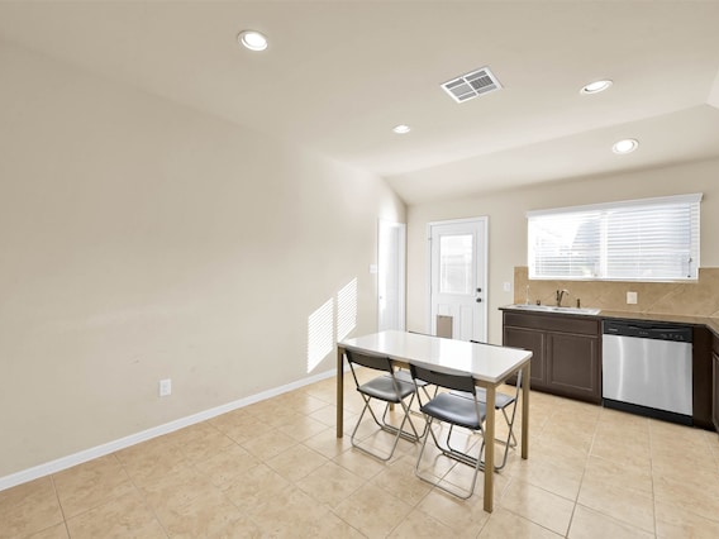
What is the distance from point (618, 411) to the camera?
3.44m

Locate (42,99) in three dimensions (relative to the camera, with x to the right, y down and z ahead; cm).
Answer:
(-215, -115, 230)

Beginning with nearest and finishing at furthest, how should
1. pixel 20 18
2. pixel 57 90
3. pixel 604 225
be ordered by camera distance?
pixel 20 18 < pixel 57 90 < pixel 604 225

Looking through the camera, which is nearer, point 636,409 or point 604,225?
point 636,409

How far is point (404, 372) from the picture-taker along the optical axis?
10.2ft

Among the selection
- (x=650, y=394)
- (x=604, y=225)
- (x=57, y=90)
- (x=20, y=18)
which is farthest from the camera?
(x=604, y=225)

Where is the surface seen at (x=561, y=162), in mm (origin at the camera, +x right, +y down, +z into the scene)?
(2249, -1193, 3959)

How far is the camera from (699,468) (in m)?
2.48

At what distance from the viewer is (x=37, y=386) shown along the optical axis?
2298 mm

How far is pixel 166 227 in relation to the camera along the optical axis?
2909 mm

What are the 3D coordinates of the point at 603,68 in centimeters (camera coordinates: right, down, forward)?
(164, -136, 241)

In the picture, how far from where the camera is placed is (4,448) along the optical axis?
2.17 metres

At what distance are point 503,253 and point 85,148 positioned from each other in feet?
15.1

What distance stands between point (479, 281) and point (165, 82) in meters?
4.28

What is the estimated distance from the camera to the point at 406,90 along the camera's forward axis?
2712 millimetres

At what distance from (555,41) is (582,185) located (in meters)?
2.57

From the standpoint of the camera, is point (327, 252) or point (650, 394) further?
point (327, 252)

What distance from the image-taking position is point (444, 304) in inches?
210

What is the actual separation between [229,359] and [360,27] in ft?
9.70

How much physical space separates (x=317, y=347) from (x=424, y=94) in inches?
118

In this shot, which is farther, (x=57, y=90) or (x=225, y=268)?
(x=225, y=268)

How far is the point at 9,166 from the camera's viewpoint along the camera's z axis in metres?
2.18

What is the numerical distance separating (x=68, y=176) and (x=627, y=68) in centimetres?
393
